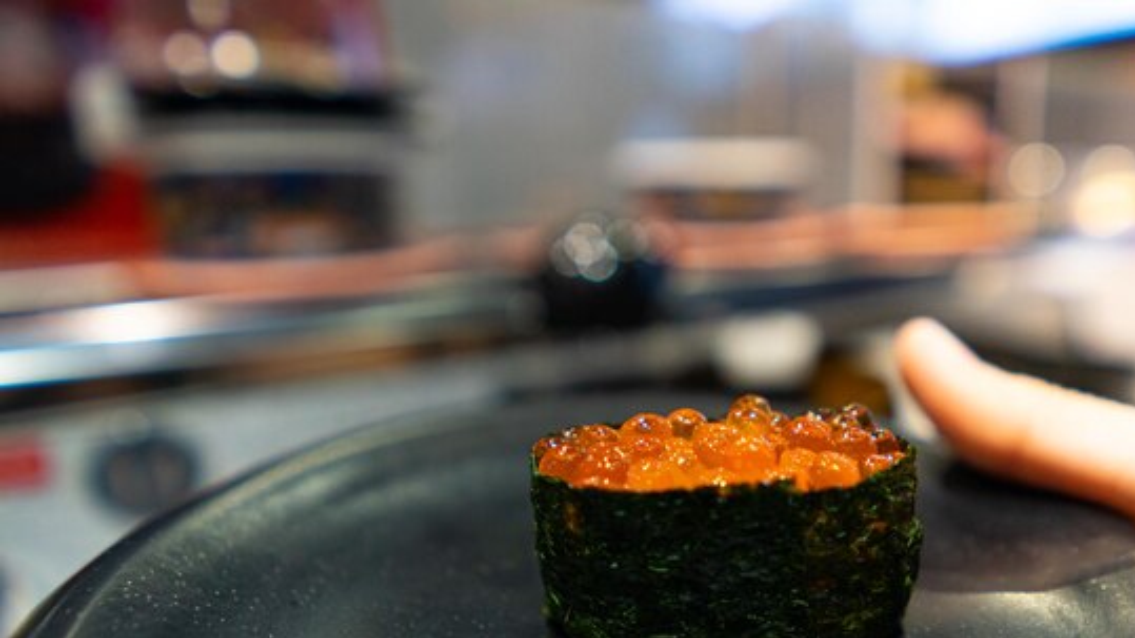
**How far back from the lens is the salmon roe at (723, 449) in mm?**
152 mm

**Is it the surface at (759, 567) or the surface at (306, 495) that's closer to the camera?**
the surface at (759, 567)

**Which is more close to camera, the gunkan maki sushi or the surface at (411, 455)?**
the gunkan maki sushi

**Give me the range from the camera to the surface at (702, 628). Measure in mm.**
146 mm

